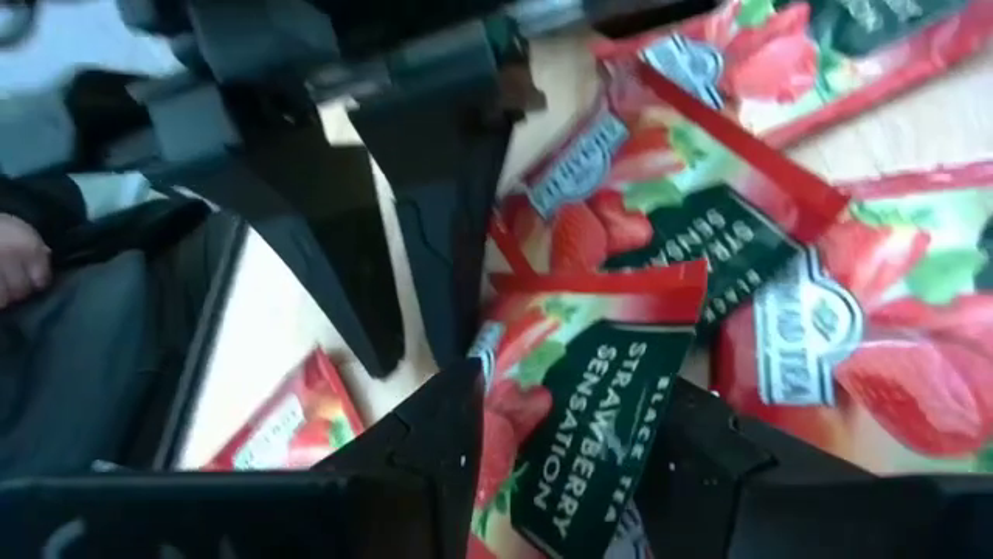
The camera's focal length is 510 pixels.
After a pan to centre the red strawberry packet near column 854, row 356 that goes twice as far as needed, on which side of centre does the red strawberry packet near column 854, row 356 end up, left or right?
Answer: Left
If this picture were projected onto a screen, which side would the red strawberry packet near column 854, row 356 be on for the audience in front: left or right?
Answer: Right
